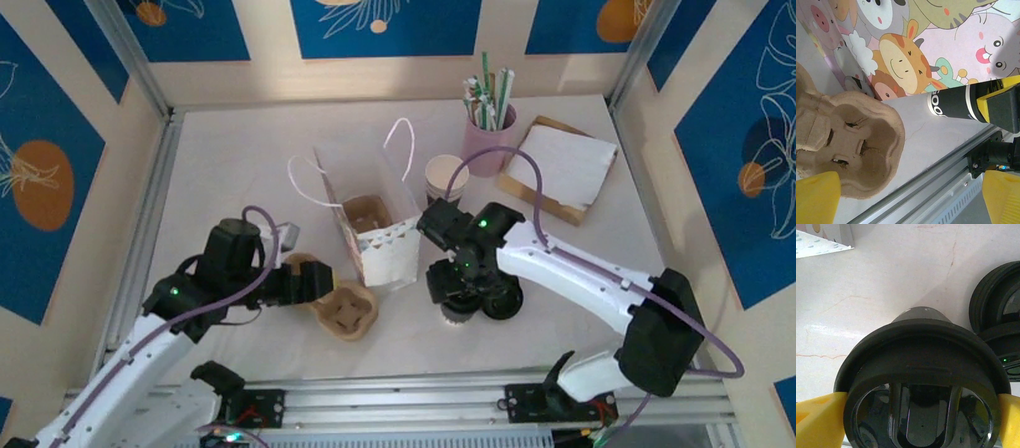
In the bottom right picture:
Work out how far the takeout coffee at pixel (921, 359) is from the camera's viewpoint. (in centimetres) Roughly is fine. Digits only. 7
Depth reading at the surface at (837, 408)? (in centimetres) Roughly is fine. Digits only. 8
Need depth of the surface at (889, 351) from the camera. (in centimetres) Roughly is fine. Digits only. 8
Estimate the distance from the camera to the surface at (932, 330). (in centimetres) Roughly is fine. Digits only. 8
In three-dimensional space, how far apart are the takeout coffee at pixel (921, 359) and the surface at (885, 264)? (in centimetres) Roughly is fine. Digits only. 13
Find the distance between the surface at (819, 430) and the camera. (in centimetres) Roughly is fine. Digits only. 7
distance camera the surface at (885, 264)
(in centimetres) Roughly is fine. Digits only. 17
